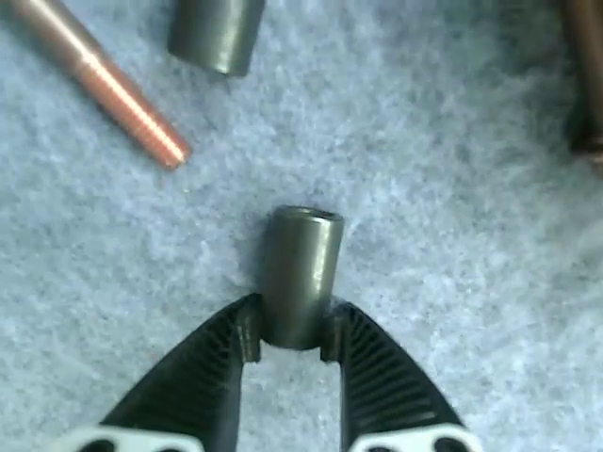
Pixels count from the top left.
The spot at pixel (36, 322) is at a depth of 5.1 inches.
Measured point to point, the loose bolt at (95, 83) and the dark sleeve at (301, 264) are 2.5 inches apart.
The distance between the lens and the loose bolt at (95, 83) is 3.8 inches.
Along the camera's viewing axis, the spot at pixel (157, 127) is 4.0 inches out.
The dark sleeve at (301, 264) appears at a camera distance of 4.1 inches.
